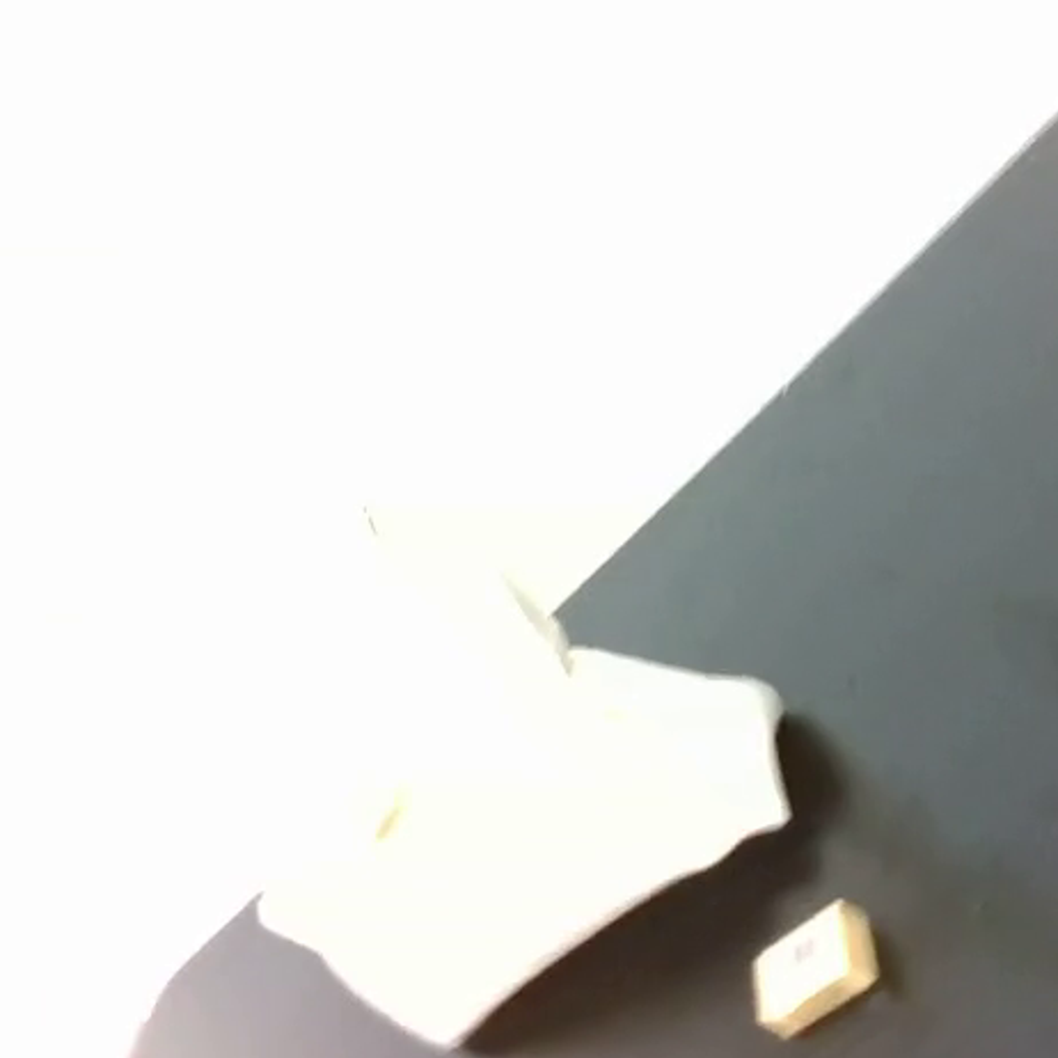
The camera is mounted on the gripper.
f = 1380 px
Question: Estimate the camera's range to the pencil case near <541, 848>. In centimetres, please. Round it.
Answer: 48 centimetres

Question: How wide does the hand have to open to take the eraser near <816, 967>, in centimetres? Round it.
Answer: 3 centimetres

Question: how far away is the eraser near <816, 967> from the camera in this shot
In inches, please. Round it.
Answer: 16 inches

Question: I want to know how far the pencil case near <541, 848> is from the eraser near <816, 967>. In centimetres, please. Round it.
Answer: 12 centimetres

